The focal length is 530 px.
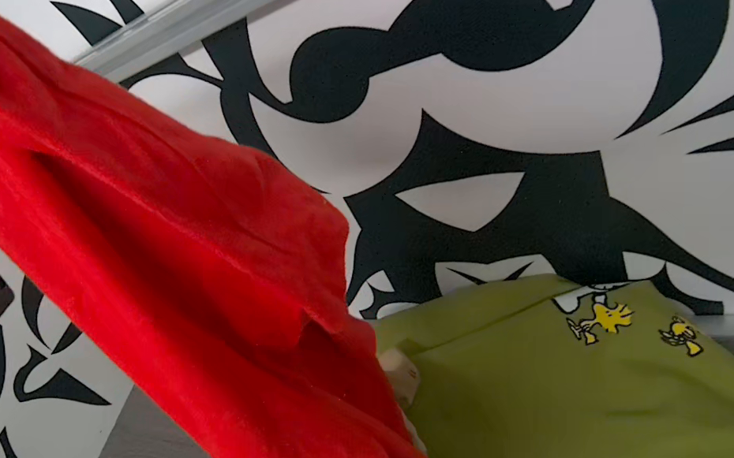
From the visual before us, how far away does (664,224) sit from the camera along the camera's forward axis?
474 millimetres

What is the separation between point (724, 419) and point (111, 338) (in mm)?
431

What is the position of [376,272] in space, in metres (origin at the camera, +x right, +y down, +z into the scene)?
(0.006, 0.051, 0.644)

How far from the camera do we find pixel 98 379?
80.5 centimetres

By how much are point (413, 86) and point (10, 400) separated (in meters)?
0.690

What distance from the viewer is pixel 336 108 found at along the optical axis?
48.9 centimetres

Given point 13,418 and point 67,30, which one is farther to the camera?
point 13,418

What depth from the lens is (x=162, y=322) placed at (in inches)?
6.68

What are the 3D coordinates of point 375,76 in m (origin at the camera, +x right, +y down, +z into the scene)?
(0.002, -0.118, 0.456)

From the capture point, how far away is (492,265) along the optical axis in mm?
577

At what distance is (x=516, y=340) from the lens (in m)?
0.528

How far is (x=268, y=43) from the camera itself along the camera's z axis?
45.5cm

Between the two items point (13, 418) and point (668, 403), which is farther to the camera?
point (13, 418)

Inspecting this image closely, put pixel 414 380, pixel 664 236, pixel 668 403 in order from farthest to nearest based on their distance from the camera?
pixel 414 380, pixel 664 236, pixel 668 403

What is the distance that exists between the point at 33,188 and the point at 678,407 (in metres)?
0.458

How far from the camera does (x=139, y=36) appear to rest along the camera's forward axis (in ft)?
1.412

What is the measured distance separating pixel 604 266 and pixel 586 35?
0.221 metres

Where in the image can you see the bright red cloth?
(172, 269)
